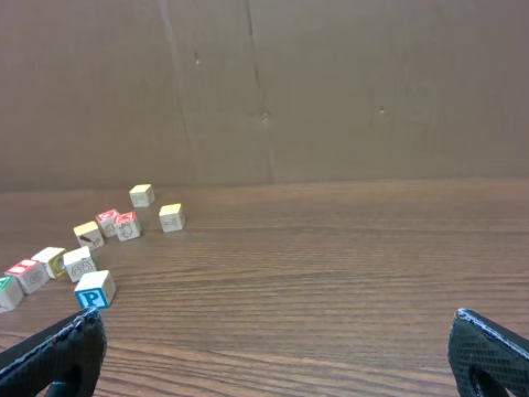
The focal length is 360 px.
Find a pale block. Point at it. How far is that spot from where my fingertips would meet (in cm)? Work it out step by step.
Where the fingertips would meet: at (273, 328), depth ~ 9.5 cm
Pale block: at (29, 271), depth ~ 43.5 cm
Forward = object depth - fingertip depth = 43.5 - 9.5 = 34.0 cm
Right of the fingertips ~ -30.1 cm
Down from the fingertips ~ 5.7 cm
Distance = sqrt(forward**2 + right**2 + down**2) = sqrt(34.0**2 + (-30.1)**2 + 5.7**2) = 45.8 cm
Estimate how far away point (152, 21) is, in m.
0.578
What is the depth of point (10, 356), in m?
0.066
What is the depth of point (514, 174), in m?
0.555
